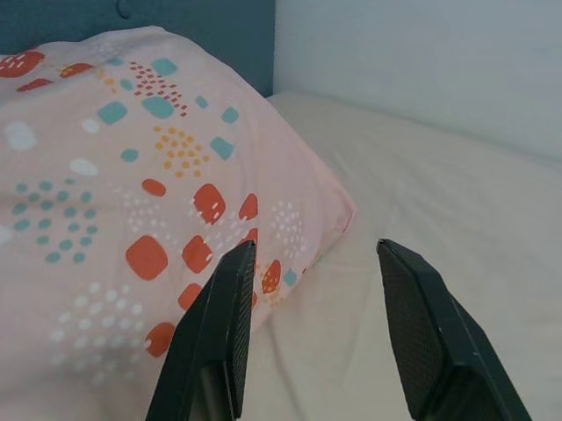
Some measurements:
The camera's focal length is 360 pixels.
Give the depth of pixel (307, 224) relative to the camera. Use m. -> 0.412 m
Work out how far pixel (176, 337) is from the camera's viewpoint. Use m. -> 0.072 m
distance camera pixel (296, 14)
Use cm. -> 82.2 cm
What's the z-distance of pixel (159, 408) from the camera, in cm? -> 6.1 cm
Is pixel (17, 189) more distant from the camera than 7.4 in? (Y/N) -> Y
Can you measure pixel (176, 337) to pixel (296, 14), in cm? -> 88.9 cm
